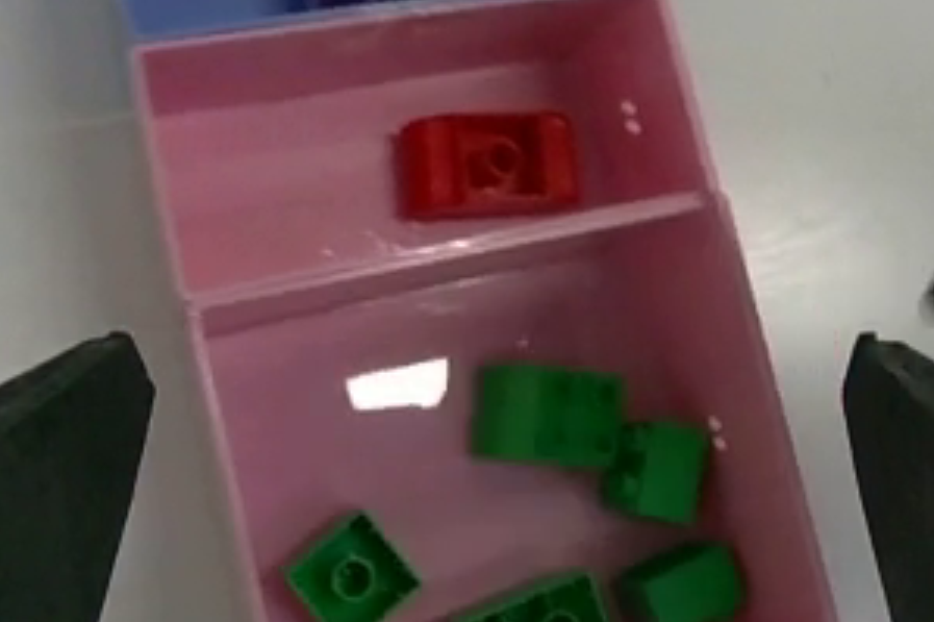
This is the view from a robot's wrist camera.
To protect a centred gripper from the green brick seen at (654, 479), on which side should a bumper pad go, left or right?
Right
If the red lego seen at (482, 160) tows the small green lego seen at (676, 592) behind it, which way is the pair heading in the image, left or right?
Left
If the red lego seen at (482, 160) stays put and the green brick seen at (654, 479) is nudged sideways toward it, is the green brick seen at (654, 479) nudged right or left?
Left
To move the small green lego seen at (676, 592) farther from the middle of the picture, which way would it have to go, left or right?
Right
